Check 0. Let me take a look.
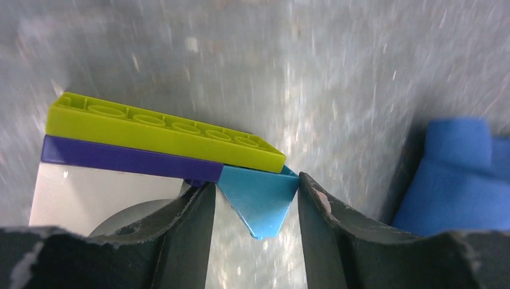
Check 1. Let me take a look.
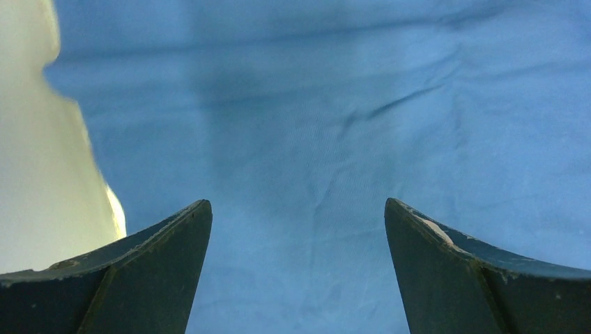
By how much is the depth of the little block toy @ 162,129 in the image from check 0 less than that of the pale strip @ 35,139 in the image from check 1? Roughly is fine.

137mm

